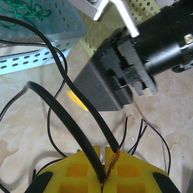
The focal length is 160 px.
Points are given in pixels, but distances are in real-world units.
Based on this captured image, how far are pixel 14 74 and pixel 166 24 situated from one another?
21.4 centimetres

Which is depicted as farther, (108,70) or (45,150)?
(45,150)

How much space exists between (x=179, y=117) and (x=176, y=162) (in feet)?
0.351

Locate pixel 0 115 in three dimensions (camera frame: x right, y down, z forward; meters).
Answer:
(-0.125, 0.026, 0.209)

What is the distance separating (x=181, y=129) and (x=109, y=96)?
279 mm

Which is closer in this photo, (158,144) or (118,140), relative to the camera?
(118,140)

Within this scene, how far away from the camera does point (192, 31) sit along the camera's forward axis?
13.0 centimetres

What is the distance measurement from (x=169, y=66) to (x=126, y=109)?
0.166m

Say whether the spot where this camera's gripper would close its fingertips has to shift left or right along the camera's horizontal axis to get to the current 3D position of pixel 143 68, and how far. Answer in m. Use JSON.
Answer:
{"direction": "right", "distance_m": 0.036}

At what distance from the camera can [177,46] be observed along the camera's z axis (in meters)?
0.137

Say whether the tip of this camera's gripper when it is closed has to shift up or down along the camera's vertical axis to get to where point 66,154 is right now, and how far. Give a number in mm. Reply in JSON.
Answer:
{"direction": "down", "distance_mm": 47}

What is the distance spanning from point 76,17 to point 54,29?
7.4 centimetres

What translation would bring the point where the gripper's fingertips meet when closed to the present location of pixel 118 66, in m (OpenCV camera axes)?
(0.016, -0.061, 0.048)

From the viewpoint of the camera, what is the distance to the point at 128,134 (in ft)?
0.936

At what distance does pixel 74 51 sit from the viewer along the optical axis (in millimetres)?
309

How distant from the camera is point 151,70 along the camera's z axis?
153 mm

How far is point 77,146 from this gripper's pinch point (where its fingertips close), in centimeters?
15.2

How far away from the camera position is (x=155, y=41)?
0.461 feet

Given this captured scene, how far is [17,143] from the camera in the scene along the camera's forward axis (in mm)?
205

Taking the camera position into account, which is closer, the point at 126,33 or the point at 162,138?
the point at 126,33

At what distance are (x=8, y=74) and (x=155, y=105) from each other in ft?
0.951

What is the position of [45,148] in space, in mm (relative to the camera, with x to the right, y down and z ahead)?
(-70, 71, 217)

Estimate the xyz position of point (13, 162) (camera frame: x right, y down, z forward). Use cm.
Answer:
(-10.2, 8.1, 19.5)

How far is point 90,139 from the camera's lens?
25.0 cm

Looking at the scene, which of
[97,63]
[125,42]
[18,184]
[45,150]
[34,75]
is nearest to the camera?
[125,42]

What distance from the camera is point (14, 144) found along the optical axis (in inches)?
7.99

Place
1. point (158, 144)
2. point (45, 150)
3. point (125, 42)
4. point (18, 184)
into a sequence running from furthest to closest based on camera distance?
point (158, 144), point (45, 150), point (18, 184), point (125, 42)
